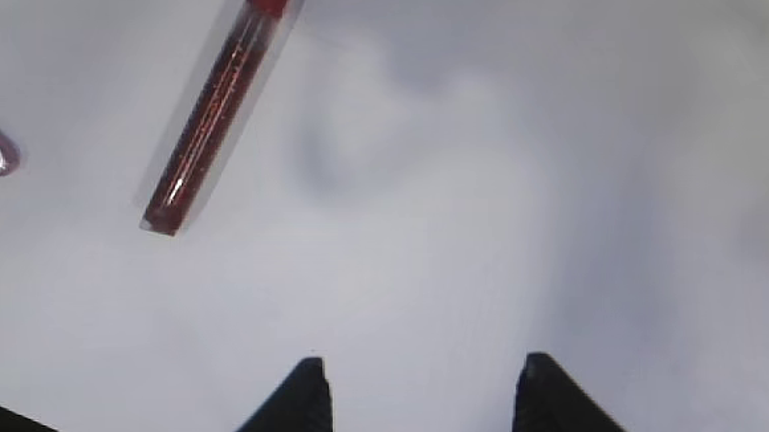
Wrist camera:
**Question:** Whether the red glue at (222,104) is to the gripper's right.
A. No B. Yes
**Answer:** A. No

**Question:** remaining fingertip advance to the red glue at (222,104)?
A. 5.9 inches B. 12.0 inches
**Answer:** A. 5.9 inches

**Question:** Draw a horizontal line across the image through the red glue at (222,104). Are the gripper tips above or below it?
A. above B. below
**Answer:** B. below

